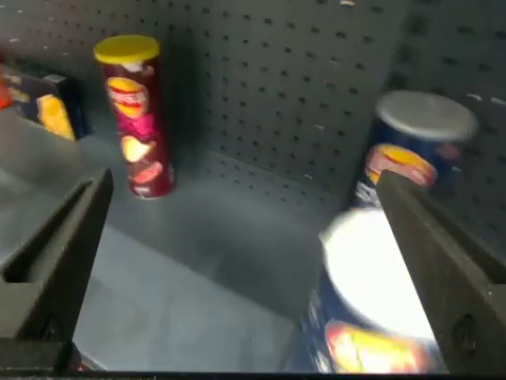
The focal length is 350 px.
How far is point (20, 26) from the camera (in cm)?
54.0
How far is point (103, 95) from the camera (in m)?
0.544
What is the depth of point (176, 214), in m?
0.480
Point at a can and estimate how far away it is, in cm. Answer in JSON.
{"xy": [127, 53], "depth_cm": 35.4}
